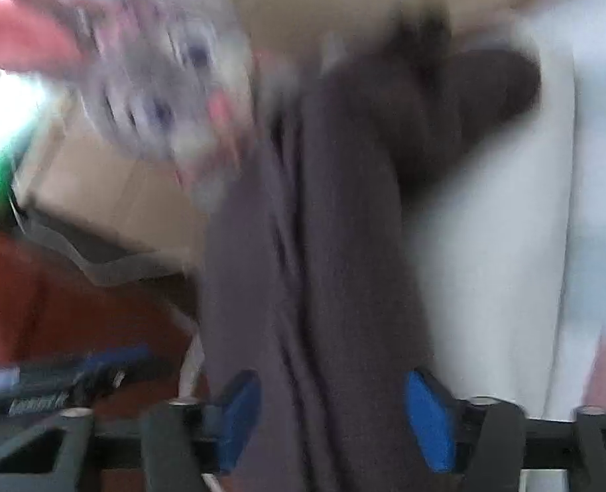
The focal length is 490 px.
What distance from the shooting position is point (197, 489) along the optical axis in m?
0.066

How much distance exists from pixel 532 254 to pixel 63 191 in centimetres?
66.6

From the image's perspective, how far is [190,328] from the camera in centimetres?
57.2

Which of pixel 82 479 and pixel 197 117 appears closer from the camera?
pixel 82 479

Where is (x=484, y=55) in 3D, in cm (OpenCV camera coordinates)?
(10.1, -10.9, 25.7)

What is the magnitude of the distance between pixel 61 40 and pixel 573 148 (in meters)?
0.447

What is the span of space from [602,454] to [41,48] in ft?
1.678

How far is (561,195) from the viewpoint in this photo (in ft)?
0.803

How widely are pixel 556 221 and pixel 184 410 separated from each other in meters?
0.218

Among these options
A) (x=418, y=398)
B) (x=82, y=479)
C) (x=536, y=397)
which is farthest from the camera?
(x=536, y=397)

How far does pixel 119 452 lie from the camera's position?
8.6cm

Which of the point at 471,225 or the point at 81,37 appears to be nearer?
the point at 471,225

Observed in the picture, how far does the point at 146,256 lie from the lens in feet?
2.420

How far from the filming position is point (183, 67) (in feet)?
1.576

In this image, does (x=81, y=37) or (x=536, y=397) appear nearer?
(x=536, y=397)

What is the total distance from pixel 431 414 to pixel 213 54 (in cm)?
47.6

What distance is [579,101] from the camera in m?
0.263

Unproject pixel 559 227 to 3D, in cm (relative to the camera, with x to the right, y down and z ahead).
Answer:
(13.4, -1.1, 24.0)

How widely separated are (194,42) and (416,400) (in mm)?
468

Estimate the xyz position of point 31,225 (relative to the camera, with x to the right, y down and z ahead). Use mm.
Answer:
(-405, -36, 670)

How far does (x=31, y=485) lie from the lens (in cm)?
6.1

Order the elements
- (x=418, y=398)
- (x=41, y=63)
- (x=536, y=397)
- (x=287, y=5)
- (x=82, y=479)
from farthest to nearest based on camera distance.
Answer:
(x=287, y=5) > (x=41, y=63) > (x=536, y=397) > (x=418, y=398) > (x=82, y=479)

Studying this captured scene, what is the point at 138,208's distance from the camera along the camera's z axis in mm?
728
